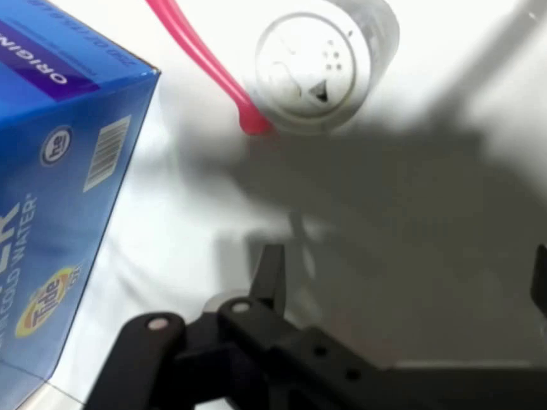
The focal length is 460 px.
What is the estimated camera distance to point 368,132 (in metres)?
0.240

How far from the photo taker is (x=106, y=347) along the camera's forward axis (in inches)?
14.77

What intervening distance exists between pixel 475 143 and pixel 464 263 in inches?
2.80

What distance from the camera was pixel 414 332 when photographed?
284mm

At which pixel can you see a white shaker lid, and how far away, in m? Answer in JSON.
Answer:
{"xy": [306, 69], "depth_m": 0.143}

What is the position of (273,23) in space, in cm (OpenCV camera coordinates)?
(0.0, -5.5, 14.0)

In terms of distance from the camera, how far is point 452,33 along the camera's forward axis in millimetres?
208

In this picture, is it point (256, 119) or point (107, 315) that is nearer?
point (256, 119)

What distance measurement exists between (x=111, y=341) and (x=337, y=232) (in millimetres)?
208

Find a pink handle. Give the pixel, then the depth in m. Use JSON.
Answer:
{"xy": [194, 44], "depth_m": 0.242}

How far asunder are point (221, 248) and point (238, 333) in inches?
7.78

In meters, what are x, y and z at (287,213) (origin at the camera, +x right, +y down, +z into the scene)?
(0.008, 0.005, 0.276)

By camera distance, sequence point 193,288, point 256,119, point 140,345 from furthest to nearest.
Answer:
point 193,288, point 256,119, point 140,345

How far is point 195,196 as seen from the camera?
11.47 inches

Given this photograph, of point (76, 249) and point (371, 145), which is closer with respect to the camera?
point (371, 145)

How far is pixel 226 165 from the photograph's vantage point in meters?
0.275

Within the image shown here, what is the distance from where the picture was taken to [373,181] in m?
0.251

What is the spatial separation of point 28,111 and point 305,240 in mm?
157

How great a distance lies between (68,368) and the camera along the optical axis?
39.8 cm
